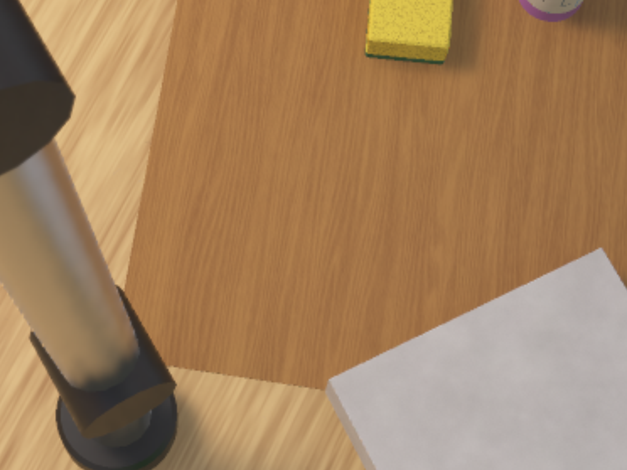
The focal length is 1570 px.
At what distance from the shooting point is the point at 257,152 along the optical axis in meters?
1.258

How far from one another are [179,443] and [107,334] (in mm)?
331

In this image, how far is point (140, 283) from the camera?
1216mm

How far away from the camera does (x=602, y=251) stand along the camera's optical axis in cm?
120.3

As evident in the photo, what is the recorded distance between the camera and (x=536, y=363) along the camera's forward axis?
1.172 meters

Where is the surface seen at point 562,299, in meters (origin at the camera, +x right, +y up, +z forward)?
(0.185, -0.048, 1.189)

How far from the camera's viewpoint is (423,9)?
4.164ft

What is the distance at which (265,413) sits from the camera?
1191mm

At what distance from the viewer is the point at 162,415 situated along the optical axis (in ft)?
3.773

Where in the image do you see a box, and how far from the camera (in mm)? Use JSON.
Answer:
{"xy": [540, 457], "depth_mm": 1149}

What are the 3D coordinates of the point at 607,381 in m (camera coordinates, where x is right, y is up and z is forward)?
(0.215, -0.107, 1.171)

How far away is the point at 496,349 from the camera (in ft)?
3.850
